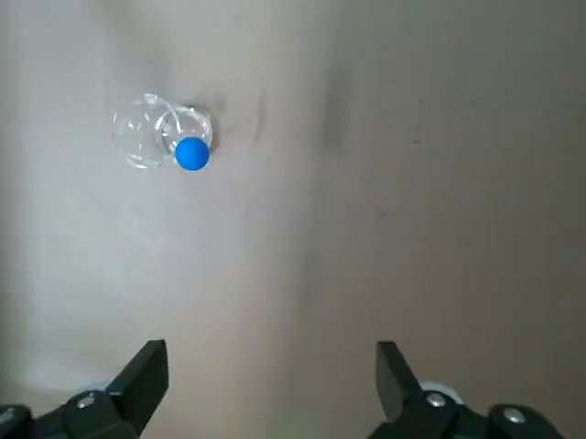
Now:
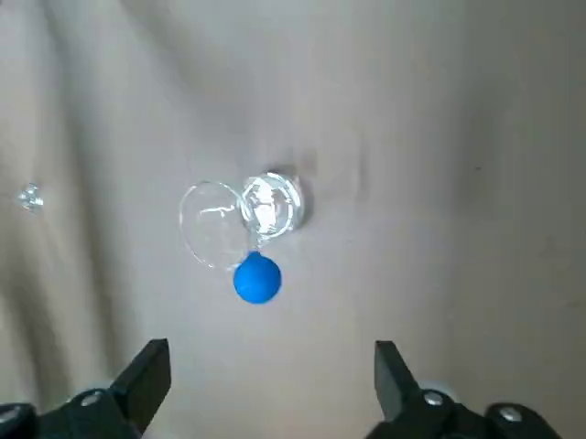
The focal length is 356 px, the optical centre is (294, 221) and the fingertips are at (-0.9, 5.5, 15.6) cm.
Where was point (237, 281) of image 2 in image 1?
[178, 153]
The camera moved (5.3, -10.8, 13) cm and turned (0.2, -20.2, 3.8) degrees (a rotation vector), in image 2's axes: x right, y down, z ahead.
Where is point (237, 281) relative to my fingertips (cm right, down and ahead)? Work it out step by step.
Match in image 1: (178, 153)
Lens distortion: small
Without the rotation = (178, 153) rotated by (-0.2, 20.2, -3.8) degrees = (303, 161)
Shift in y = 161 - 281 = -120 px
Pixels from centre = 161 - 221 = -60 px
Depth = (focal length * move down - pixels from centre * move ahead) / shift = (356 * (-10.8) - (-60) * 13) / (-120) = (-3844.8 - (-780)) / (-120) = -3064.8 / (-120) = 25.5 cm
Right of the camera = (x - centre x) * depth / focal length = (237 - 294) * 25.5 / 356 = -4.1 cm
Down from the camera = (y - centre y) * depth / focal length = (281 - 221) * 25.5 / 356 = 4.3 cm
From the fingertips = (right, down, depth) - fingertips = (-4.1, 4.3, 25.5) - (-0.9, 5.5, 15.6) = (-3.2, -1.2, 9.9) cm
Would the fingertips close on that exact spot? no
